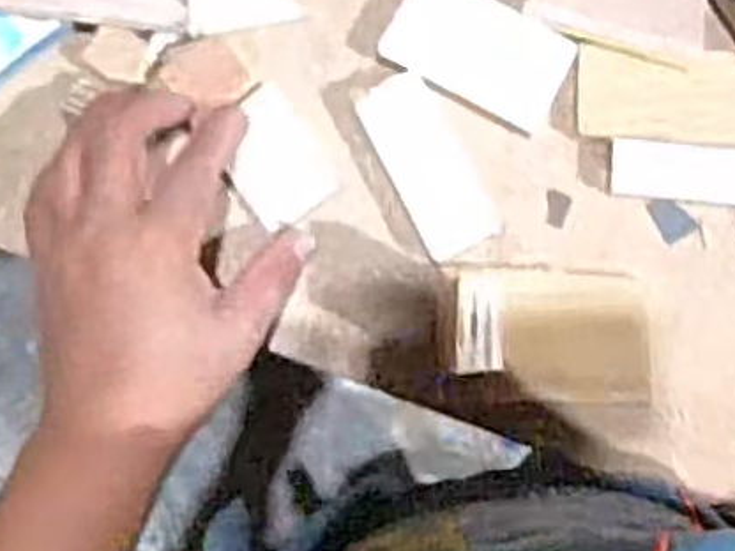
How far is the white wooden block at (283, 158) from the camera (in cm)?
47.7
